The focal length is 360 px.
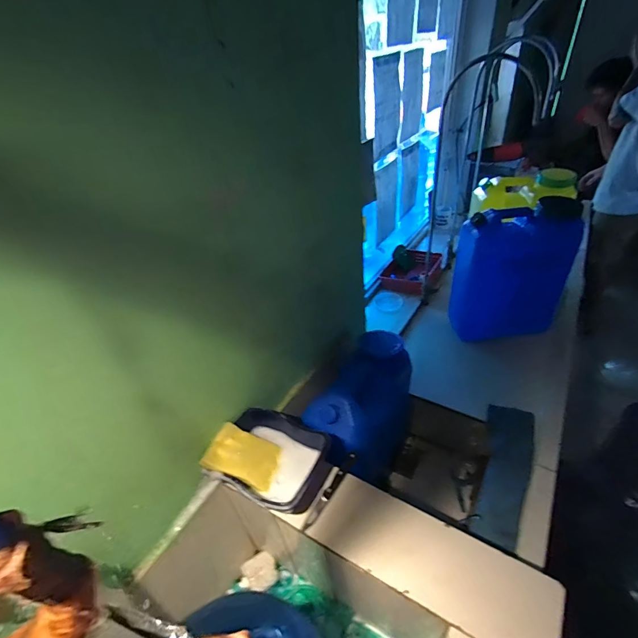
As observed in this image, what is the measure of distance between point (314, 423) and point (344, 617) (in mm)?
466

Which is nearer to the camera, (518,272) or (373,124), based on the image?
(518,272)

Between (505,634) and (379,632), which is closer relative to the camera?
(505,634)

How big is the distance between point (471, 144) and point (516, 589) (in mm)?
1732

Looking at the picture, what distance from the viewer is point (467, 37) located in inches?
64.80

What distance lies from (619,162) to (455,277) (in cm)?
123.1

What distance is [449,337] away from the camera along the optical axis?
4.372ft

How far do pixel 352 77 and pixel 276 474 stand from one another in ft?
2.76

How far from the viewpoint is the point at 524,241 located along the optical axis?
3.249ft

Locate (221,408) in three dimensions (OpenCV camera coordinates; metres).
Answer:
(-0.193, 0.179, 0.734)

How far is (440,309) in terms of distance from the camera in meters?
1.35

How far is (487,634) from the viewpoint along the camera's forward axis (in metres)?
0.49

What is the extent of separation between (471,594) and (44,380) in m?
0.68

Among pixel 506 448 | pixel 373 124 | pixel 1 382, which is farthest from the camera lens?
pixel 373 124

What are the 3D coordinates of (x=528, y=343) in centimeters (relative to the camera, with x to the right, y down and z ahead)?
(67.4, 7.8, 110.8)

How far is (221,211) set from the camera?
70.5cm

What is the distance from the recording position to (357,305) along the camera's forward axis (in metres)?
1.07

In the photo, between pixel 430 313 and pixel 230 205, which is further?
pixel 430 313

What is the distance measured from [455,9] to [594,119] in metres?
1.23

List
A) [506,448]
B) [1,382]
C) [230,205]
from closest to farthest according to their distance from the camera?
[1,382] < [230,205] < [506,448]

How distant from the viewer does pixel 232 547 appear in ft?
2.99

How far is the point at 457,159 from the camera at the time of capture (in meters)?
1.77

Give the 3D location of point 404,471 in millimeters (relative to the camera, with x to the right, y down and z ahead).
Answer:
(263, 466, 1069)
